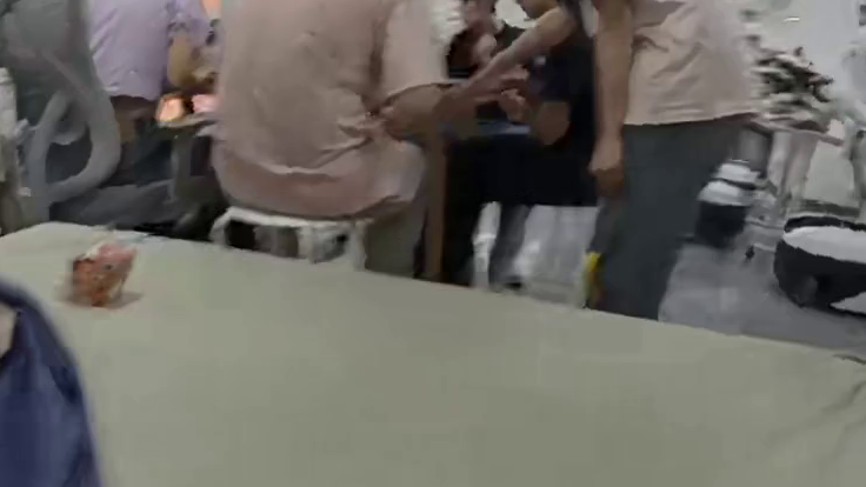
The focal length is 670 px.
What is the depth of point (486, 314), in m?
0.957
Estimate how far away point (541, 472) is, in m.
0.585
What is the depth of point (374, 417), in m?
0.661
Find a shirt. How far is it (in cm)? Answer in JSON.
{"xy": [326, 29], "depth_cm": 136.3}
